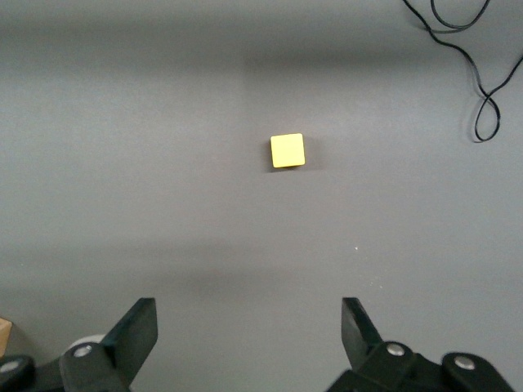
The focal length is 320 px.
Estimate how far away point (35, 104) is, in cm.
57.5
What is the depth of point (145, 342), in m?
0.14
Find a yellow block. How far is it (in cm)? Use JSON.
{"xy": [286, 146], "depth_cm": 49.6}
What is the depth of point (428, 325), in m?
0.57
